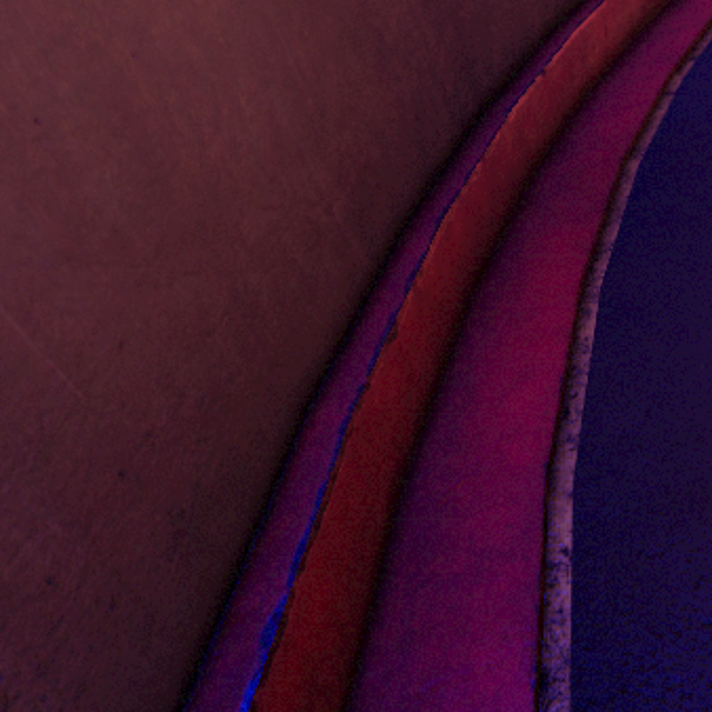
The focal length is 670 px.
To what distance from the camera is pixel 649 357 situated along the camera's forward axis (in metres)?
7.65

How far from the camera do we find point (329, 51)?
27.8ft

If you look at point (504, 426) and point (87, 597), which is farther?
point (504, 426)

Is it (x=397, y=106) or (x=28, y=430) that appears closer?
(x=28, y=430)

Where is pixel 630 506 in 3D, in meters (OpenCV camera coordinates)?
(2.65, 1.46, 6.12)

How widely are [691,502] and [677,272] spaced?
3.91m

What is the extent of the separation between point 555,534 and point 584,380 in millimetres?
2267

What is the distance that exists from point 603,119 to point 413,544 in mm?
10183

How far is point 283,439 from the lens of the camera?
658 cm

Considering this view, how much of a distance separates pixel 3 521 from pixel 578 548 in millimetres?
4639

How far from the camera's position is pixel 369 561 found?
6438mm

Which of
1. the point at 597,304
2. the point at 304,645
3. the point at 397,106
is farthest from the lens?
the point at 397,106

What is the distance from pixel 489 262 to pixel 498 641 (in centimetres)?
657

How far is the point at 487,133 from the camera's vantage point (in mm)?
11376

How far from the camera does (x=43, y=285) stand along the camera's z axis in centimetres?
451

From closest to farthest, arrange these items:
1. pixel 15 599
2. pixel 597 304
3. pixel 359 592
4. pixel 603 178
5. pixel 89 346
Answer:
1. pixel 15 599
2. pixel 89 346
3. pixel 359 592
4. pixel 597 304
5. pixel 603 178

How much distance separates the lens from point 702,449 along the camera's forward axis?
6290 millimetres

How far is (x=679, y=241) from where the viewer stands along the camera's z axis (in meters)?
9.26

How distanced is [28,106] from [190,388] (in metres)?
2.15

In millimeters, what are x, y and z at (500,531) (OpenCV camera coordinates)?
(1433, 1746, 6365)

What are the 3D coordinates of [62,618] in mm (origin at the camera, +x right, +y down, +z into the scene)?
(-1738, 1588, 4068)

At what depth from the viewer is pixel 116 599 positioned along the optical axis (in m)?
4.45

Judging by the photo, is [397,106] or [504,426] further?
[397,106]
